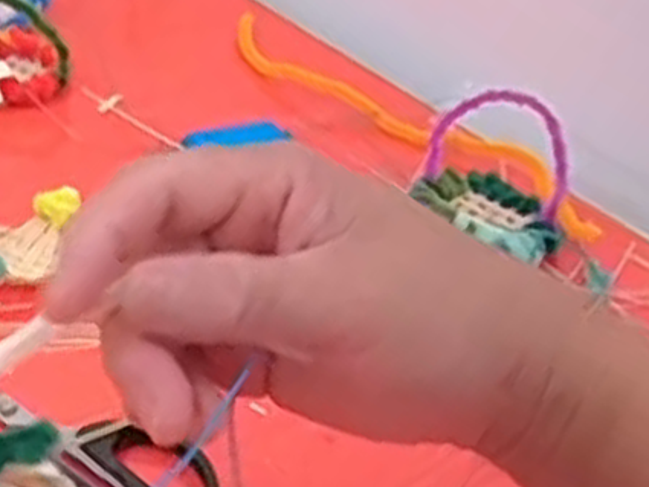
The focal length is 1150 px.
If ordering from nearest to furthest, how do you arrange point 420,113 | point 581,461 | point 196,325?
point 196,325 → point 581,461 → point 420,113

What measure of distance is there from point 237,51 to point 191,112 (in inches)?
1.73

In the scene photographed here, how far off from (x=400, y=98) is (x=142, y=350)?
1.202 feet

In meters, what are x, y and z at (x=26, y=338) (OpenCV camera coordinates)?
(-0.072, 0.023, 0.276)

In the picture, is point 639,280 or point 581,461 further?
point 639,280

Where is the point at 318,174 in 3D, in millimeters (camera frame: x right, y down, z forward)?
(-2, -18, 300)

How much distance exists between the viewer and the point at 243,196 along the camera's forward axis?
0.953 feet

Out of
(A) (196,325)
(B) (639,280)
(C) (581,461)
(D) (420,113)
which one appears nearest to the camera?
(A) (196,325)

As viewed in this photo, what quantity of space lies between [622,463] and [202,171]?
0.436ft

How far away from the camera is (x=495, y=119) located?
1.910 ft

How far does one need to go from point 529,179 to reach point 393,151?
0.068 m

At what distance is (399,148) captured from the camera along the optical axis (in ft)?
1.915

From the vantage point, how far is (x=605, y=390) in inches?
12.10

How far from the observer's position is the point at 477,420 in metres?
0.315

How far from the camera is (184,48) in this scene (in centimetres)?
66.3

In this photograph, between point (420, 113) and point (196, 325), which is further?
point (420, 113)

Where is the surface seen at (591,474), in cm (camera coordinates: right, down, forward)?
(6.9, 6.0, 31.7)

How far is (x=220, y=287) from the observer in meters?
0.273

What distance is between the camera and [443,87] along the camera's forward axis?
0.652m

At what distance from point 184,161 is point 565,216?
26.4 cm

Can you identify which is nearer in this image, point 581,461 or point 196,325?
point 196,325

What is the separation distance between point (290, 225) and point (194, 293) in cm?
3.7

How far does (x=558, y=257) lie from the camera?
0.512 meters
